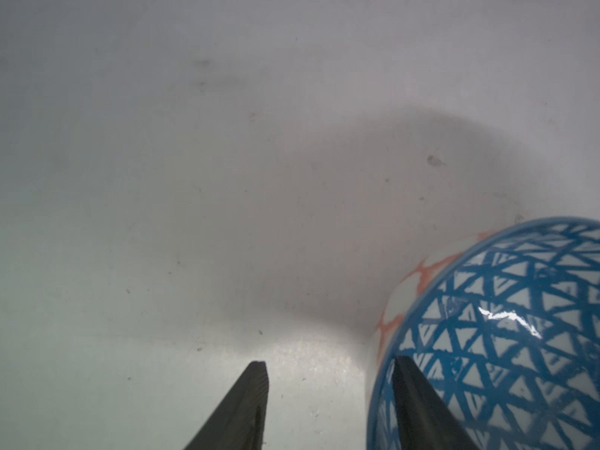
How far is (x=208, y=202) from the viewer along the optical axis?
11.1 cm

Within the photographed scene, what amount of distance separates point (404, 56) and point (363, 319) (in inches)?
4.55

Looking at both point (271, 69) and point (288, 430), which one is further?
point (288, 430)

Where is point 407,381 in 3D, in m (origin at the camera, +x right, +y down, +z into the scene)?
(0.029, 0.039, 0.066)

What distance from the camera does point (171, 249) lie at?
112mm

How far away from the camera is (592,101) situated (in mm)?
118

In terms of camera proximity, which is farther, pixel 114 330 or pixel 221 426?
pixel 114 330

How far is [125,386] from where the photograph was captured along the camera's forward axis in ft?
0.385

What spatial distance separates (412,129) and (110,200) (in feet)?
0.435

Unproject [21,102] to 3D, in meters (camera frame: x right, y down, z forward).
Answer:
(-0.103, -0.043, 0.101)

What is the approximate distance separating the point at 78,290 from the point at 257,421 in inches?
3.51

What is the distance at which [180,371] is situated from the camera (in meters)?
0.119

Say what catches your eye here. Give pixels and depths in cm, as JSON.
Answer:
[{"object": "breakfast bowl", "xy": [531, 319], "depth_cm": 11.5}]

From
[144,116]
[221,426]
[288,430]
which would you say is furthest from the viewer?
[288,430]

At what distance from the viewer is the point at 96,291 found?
111 millimetres

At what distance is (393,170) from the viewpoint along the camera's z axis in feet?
0.377

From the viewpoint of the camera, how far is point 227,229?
0.113 metres

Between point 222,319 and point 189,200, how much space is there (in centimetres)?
5.2
